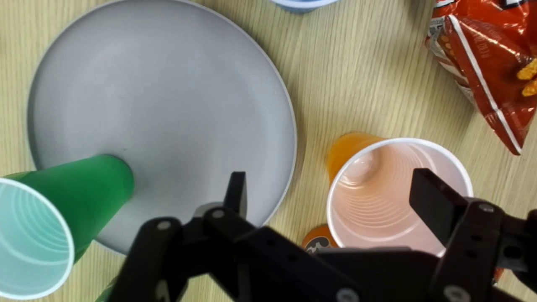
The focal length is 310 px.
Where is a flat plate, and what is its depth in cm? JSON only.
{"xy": [167, 92], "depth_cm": 30.4}
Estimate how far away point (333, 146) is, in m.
0.308
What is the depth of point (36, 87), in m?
0.302
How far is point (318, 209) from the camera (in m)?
0.329
